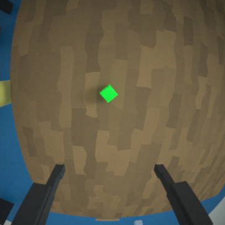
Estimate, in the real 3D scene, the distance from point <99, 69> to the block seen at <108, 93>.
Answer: approximately 6.2 cm
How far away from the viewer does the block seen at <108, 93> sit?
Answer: approximately 24.4 cm
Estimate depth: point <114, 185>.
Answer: approximately 34.2 cm
